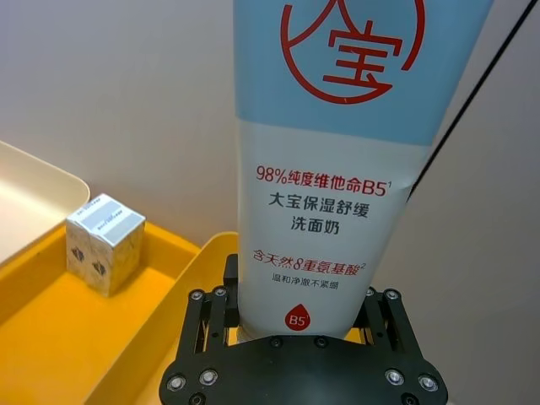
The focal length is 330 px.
the tube near (337, 161) camera range: 8.6 centimeters.
pixel (24, 116) z-depth: 44.9 centimeters.
pixel (172, 340) compared to pixel (277, 33), nearer: Pixel (277, 33).
pixel (444, 90) depth value: 7.6 centimeters.
pixel (293, 40) z-depth: 7.2 centimeters.
sensor-to-pixel (402, 163) distance: 8.5 centimeters.
depth reading for pixel (285, 160): 8.8 centimeters.
